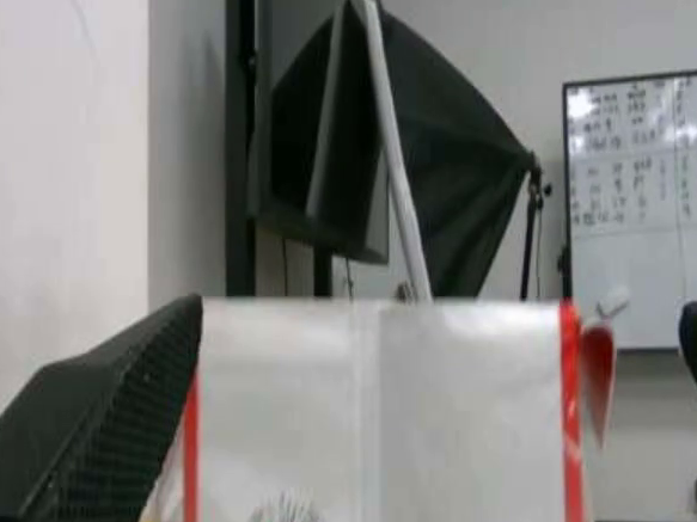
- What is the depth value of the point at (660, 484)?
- 2.67m
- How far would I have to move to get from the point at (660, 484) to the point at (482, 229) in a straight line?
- 1.95m
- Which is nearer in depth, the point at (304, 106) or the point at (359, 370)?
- the point at (359, 370)
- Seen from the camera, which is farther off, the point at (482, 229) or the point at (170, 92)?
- the point at (482, 229)
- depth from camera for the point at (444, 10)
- 2.92m
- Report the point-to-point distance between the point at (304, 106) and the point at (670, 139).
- 2.02m
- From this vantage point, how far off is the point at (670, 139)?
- 2.39m
